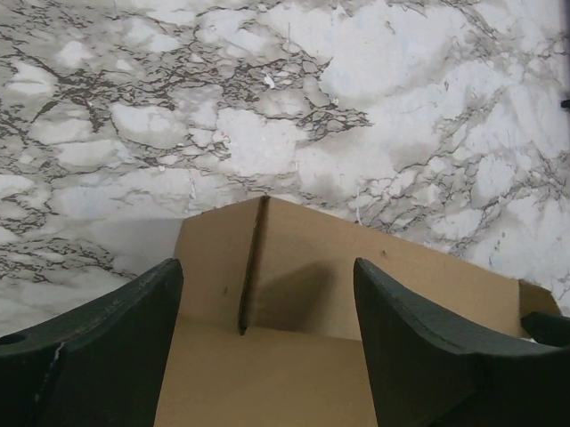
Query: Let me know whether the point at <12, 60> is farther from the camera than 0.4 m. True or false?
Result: false
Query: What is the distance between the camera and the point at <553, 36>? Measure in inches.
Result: The camera is 17.8 in from the point at <553, 36>.
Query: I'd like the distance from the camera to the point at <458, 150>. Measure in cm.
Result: Approximately 35.6 cm.
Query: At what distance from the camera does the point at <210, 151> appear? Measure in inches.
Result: The point at <210, 151> sits about 9.0 in away.
